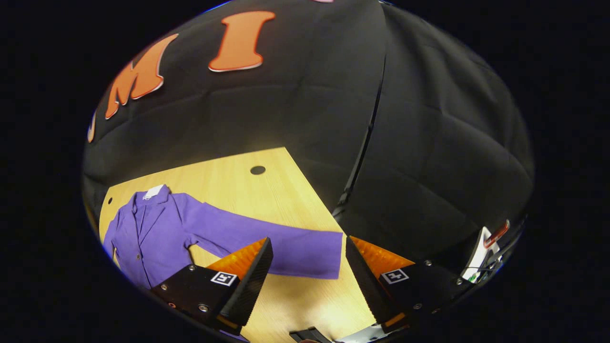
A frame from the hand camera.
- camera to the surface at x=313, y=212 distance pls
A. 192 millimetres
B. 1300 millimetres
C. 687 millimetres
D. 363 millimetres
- D.
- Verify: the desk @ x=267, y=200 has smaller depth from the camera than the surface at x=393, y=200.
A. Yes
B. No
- A.
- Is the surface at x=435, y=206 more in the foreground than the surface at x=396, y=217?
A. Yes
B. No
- A.
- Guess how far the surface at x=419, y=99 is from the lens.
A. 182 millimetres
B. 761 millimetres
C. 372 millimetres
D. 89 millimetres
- C.
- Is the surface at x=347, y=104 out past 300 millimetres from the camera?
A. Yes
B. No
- A.
